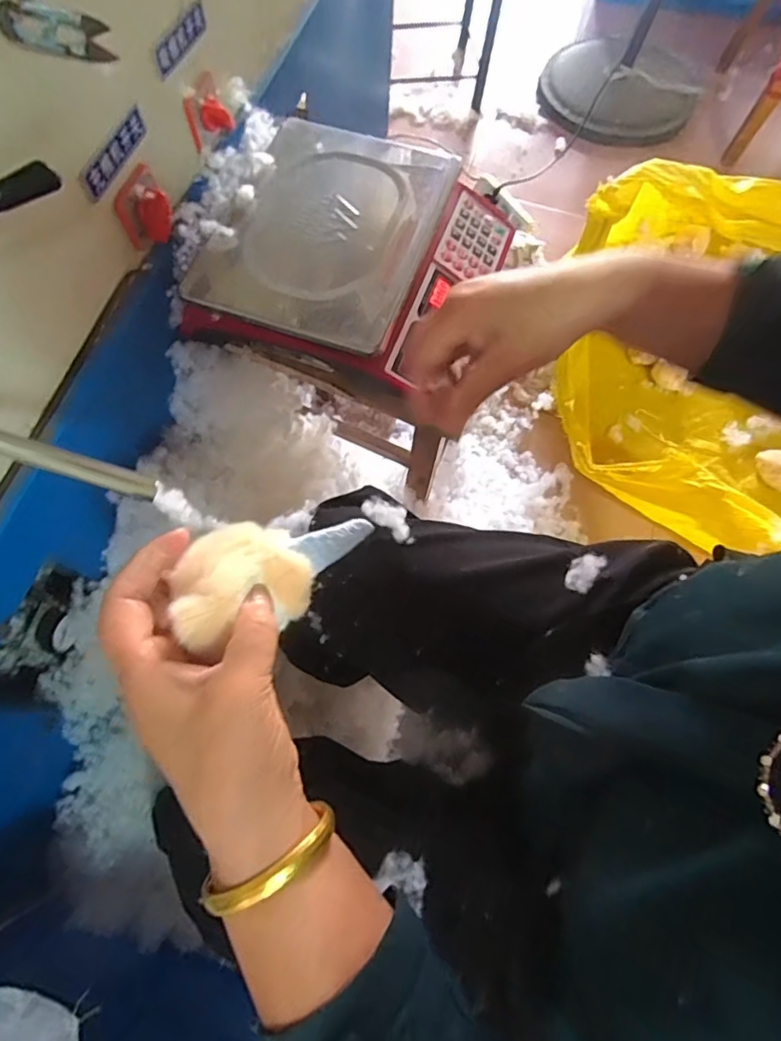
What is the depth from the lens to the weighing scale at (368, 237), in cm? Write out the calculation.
Edge pixels: (182, 330), (516, 225)
Actual span across the view ≈ 40.9 cm
Span in pixels = √((516 − 182)² + (330 − 225)²) = 350 px
Focal length ≈ 540 px
Distance = focal length × actual span ÷ span in pixels = 540 × 40.9 ÷ 350 = 63.1 cm
